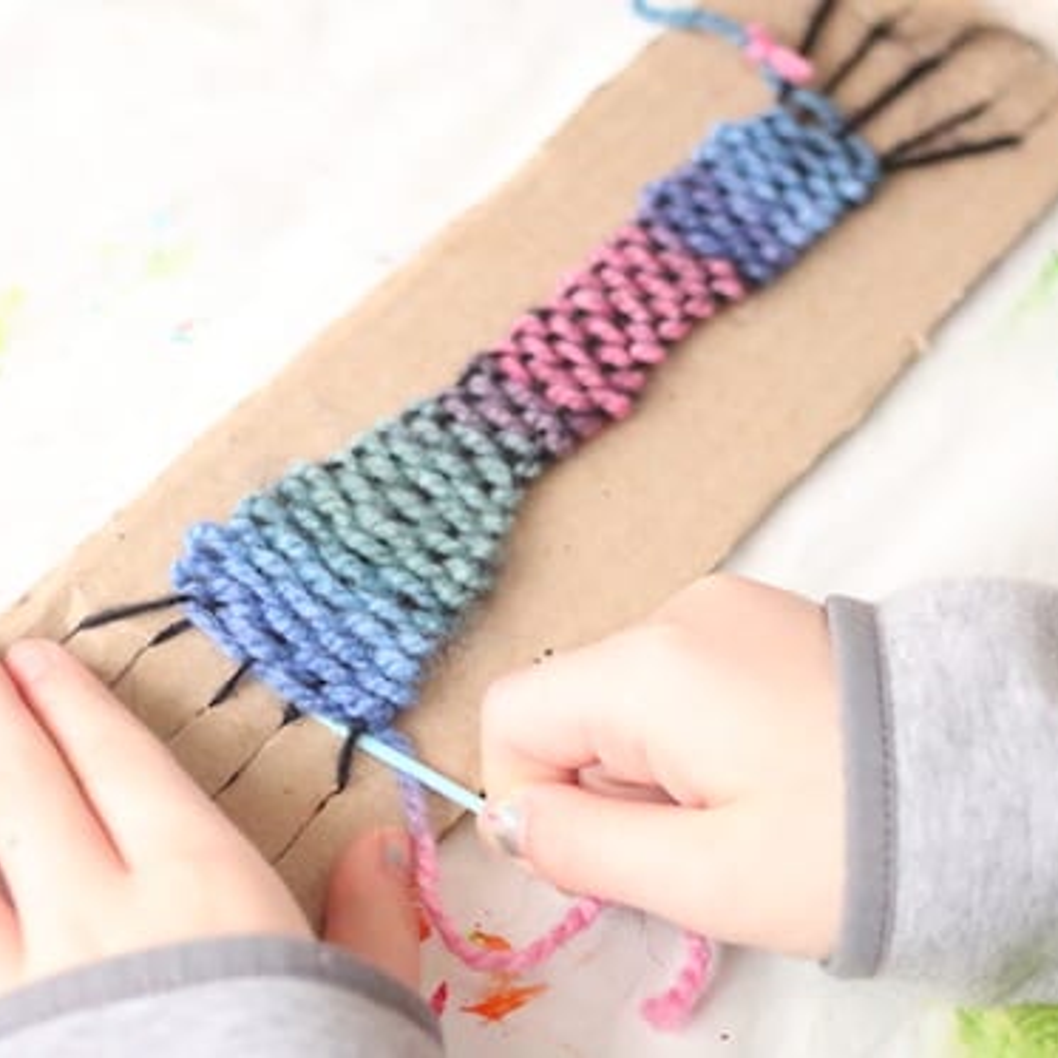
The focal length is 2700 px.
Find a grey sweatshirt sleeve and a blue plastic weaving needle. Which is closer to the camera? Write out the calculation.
Grey sweatshirt sleeve: at (205, 1005), depth ≈ 42.6 cm
Blue plastic weaving needle: at (412, 770), depth ≈ 48.5 cm
Comparison: 42.6 < 48.5
Closer: grey sweatshirt sleeve
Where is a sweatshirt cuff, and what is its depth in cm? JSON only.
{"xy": [863, 789], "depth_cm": 43.4}
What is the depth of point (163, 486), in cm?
50.9
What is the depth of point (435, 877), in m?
0.480
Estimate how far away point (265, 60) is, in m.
0.569
